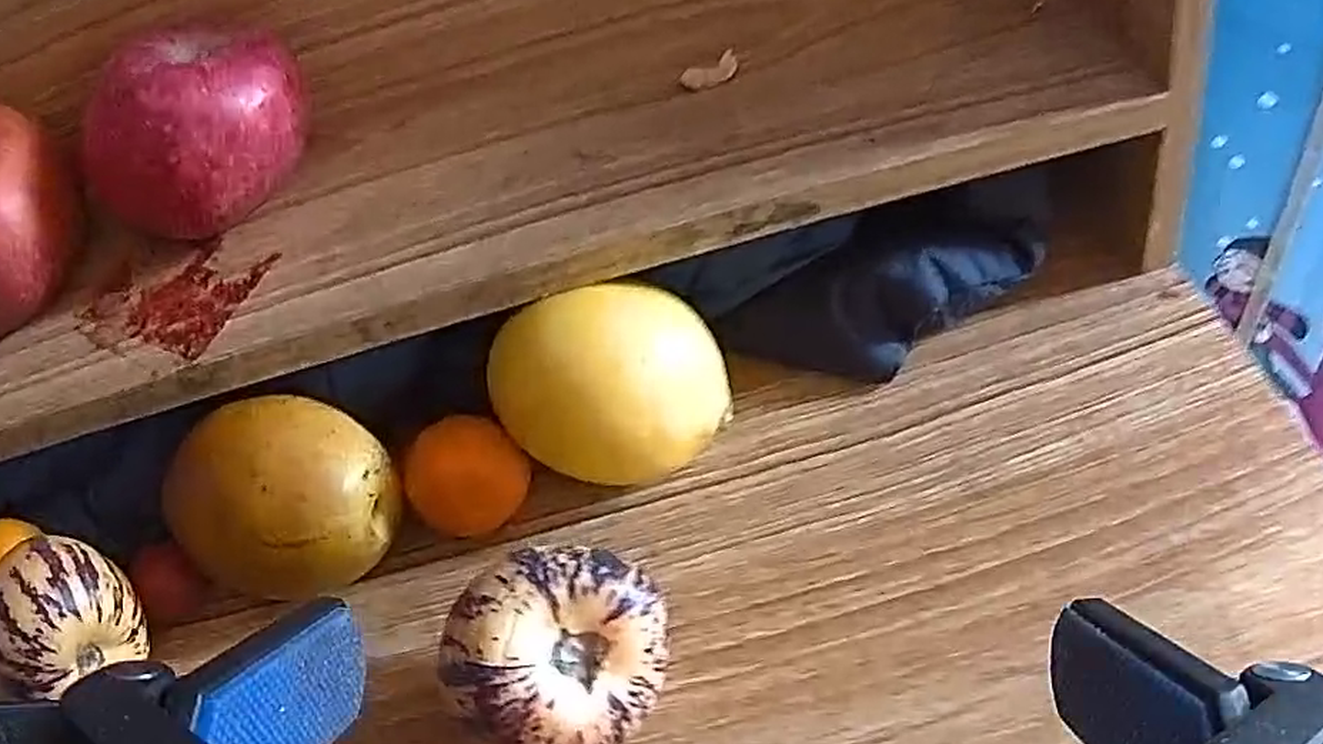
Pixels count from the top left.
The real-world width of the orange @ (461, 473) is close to 3.3 centimetres.
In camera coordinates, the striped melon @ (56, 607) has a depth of 23.3 centimetres.
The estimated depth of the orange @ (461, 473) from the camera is 27.5 centimetres.
